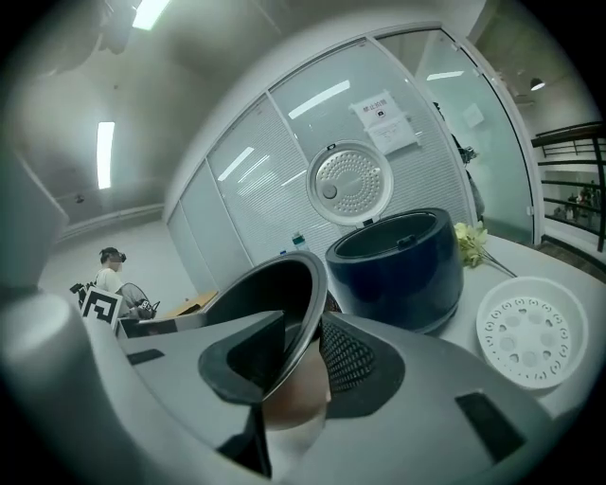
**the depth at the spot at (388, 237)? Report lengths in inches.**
13.9 inches, roughly.

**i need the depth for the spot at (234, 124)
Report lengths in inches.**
47.9 inches from the camera.

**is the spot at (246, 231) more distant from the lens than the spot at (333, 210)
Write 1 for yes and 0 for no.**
1

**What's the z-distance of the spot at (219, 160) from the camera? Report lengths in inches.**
56.2 inches.

